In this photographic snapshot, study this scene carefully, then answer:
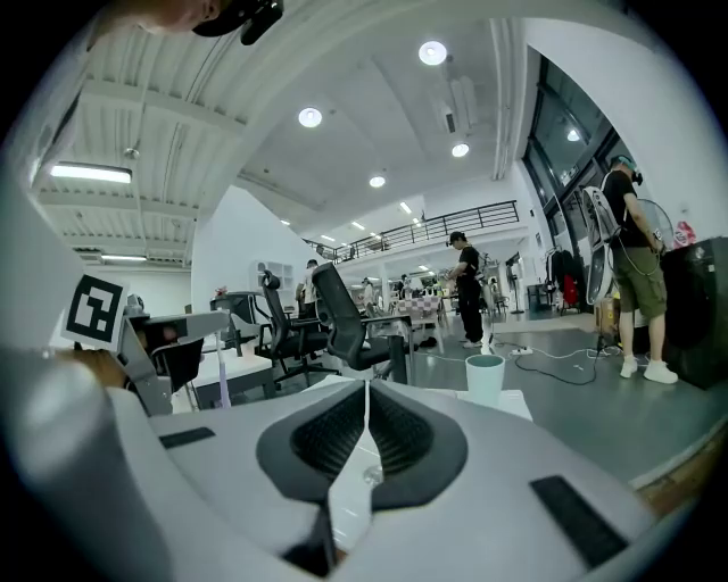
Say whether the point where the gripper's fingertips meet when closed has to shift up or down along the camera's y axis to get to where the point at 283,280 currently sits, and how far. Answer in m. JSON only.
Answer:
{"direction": "up", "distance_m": 0.393}

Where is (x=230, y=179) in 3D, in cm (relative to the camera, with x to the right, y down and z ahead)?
(-164.7, -138.7, 150.0)

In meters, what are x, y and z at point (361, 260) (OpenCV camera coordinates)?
(-0.295, -1.472, 7.390)

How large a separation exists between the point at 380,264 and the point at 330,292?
6005 mm

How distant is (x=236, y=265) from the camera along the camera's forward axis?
9.535 ft

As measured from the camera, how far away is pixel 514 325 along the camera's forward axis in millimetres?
2939

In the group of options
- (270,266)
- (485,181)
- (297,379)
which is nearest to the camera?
(297,379)

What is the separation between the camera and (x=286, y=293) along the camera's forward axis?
3895mm

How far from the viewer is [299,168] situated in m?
5.130

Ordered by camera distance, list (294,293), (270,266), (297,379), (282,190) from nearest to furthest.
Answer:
1. (297,379)
2. (270,266)
3. (294,293)
4. (282,190)

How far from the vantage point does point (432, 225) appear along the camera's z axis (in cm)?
600.7

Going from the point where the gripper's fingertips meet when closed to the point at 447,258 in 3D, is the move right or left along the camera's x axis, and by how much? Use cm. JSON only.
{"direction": "right", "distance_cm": 317.0}

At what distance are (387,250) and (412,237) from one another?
3.695 feet

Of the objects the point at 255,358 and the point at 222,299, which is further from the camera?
the point at 222,299

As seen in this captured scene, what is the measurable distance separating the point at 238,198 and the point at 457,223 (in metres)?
6.593

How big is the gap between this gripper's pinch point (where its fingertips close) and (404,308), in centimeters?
222.9

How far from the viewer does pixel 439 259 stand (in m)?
6.522

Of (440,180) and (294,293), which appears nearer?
(294,293)

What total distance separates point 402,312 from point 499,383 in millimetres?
2033

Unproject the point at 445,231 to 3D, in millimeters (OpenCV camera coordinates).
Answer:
(2803, -2300, 5728)

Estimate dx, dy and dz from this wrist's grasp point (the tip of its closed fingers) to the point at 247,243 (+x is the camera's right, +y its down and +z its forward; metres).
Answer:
(-2.553, -1.135, 3.039)

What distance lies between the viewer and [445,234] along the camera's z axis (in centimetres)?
572.2

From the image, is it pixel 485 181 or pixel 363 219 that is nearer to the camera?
pixel 485 181

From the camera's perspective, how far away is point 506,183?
14.919 ft

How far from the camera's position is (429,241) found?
5857mm

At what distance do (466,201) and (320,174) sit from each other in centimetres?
553.4

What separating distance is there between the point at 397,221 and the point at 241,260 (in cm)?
653.6
